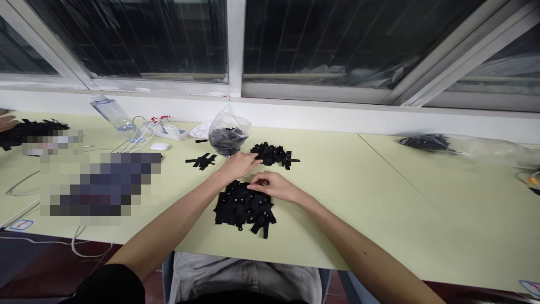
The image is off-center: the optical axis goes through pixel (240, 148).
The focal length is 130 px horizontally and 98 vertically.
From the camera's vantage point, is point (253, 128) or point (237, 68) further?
point (253, 128)

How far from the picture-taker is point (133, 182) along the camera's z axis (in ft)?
1.40

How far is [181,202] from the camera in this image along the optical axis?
0.27m

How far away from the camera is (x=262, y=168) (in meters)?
0.43

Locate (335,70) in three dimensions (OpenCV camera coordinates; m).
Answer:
(0.460, -0.500, 0.637)

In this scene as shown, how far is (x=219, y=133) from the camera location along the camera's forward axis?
382mm

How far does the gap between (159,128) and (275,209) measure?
55.8 cm

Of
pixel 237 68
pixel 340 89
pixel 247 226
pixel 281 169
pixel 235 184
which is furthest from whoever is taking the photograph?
pixel 340 89

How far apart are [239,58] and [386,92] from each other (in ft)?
2.04

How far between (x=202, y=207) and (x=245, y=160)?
176 millimetres

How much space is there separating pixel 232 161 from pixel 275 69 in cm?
89.2

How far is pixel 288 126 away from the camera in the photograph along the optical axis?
0.64 meters

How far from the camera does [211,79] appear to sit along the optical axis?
1.766 ft

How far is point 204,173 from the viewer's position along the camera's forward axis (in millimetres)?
416

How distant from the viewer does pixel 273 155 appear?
0.46 metres

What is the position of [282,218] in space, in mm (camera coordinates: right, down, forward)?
(103, 219, 317)

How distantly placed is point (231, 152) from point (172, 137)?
25.5 cm

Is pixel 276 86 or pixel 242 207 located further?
pixel 276 86

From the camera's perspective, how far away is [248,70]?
41.52 inches

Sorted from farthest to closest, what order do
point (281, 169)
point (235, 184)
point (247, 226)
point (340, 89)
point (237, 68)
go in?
point (340, 89) > point (237, 68) > point (281, 169) > point (235, 184) > point (247, 226)

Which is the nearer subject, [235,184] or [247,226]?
[247,226]

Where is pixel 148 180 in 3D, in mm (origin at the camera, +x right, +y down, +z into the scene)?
(-317, 144, 458)

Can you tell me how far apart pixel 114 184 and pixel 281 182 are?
1.557 feet
